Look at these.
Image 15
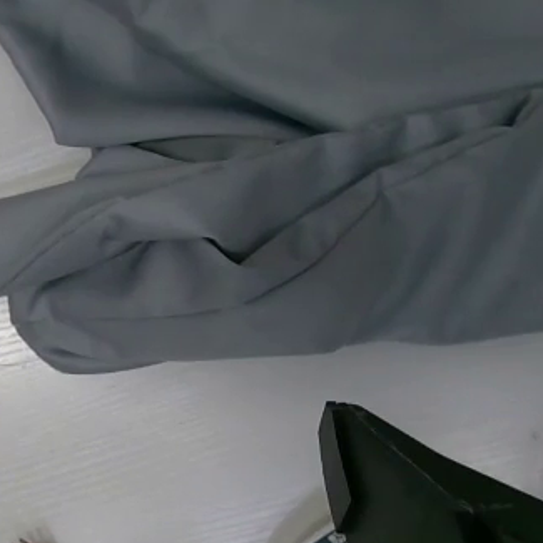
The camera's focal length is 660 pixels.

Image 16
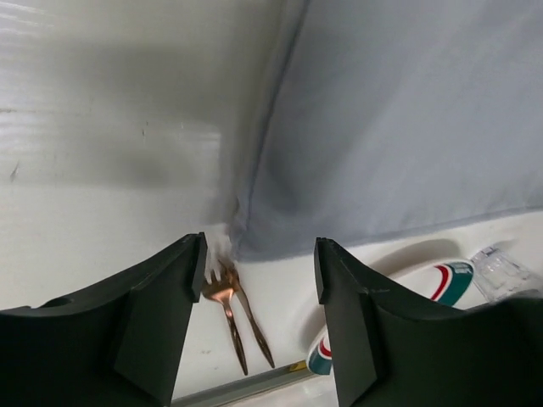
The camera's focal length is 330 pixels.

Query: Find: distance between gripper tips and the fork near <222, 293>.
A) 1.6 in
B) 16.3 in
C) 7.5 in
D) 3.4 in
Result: D
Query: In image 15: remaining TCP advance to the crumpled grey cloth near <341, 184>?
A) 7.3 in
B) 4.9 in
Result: A
